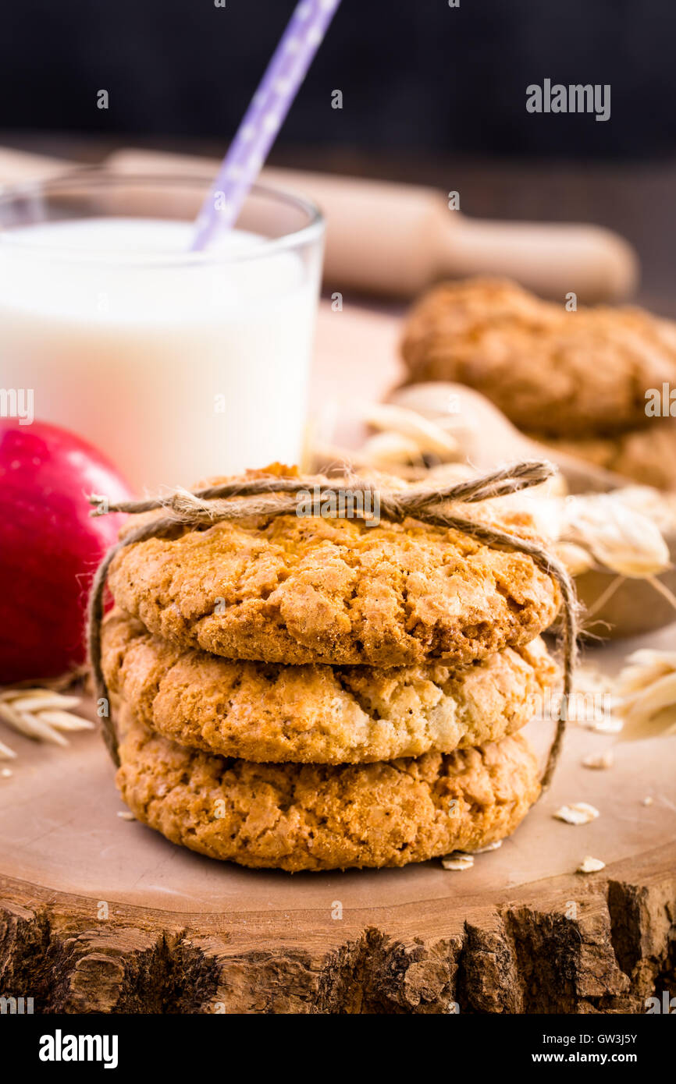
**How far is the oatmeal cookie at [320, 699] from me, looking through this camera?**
31.5 cm.

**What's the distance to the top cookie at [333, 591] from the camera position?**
31.2 cm.

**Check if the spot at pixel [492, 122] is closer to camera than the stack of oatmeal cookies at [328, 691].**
No.

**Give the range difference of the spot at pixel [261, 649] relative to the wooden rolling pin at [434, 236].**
-40.7 cm.

